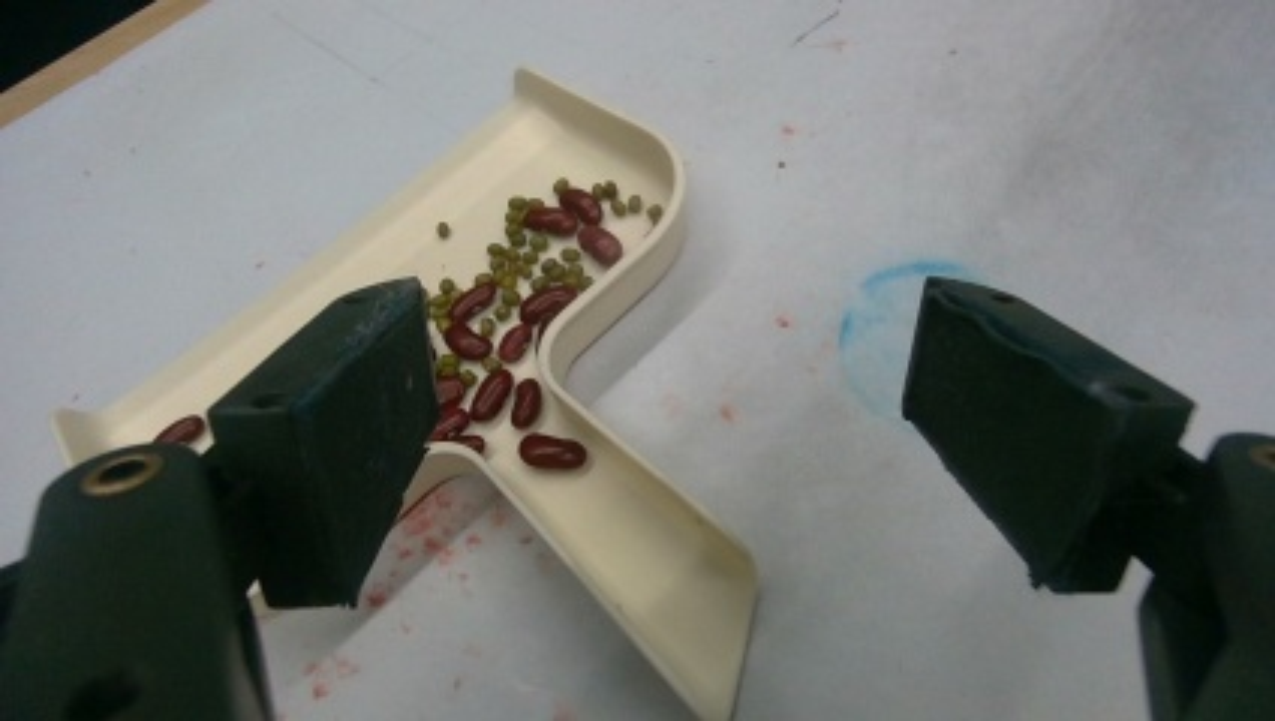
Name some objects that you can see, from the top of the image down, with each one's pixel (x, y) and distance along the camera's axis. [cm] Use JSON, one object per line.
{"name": "red kidney bean", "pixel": [578, 202], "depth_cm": 19.9}
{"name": "red kidney bean", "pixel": [548, 220], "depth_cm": 19.8}
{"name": "red kidney bean", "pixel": [602, 244], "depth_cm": 18.7}
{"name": "red kidney bean", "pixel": [554, 298], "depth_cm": 18.3}
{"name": "red kidney bean", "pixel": [473, 301], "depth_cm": 18.9}
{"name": "red kidney bean", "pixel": [464, 340], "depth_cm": 18.2}
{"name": "red kidney bean", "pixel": [512, 346], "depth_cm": 17.9}
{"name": "red kidney bean", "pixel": [494, 392], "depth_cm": 17.1}
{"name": "red kidney bean", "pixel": [527, 395], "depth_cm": 16.9}
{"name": "red kidney bean", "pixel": [452, 419], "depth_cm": 17.0}
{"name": "red kidney bean", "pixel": [190, 428], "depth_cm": 18.5}
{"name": "red kidney bean", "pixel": [542, 449], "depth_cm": 15.9}
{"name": "cream plastic tray", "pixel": [684, 587], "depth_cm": 14.0}

